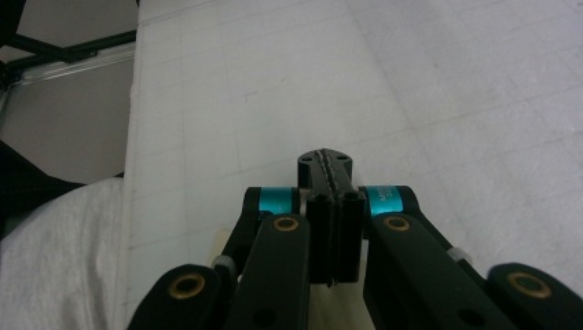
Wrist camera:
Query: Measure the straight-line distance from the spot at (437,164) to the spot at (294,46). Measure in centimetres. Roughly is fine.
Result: 9 centimetres
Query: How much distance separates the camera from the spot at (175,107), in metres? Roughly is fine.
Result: 0.14 metres
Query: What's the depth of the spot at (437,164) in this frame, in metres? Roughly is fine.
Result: 0.11 metres
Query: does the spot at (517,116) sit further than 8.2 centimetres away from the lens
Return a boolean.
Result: true
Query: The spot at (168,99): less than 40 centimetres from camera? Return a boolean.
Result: true
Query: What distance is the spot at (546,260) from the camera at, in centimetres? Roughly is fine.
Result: 9 centimetres
